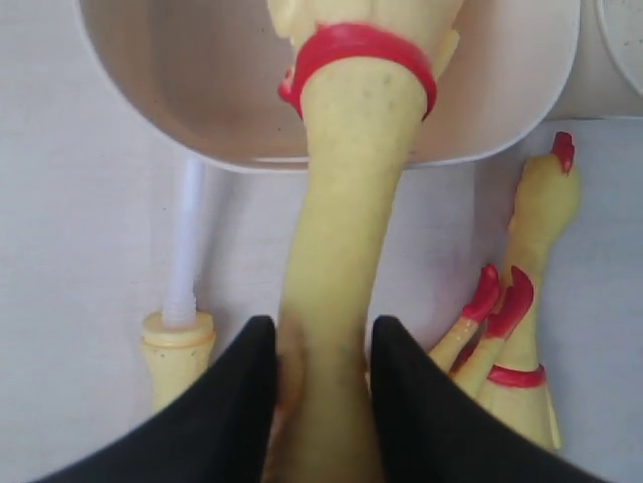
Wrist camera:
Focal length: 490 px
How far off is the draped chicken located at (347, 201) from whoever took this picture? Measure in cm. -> It's 11.9 centimetres away.
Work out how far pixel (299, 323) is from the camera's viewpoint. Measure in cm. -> Approximately 11.0 centimetres.
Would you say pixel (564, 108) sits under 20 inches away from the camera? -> yes
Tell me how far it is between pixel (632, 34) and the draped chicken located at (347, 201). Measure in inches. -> Straight line: 6.3 inches.
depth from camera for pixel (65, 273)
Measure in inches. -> Approximately 10.9 inches.
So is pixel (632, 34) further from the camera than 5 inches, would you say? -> yes
